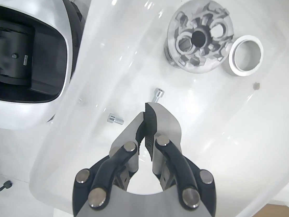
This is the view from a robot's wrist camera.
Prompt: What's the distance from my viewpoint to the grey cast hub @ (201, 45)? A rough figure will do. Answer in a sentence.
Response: The z-distance from the camera to the grey cast hub @ (201, 45) is 10 cm.

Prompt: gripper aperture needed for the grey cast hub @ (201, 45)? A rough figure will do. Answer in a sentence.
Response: Side to side, the width of the grey cast hub @ (201, 45) is about 5 cm.

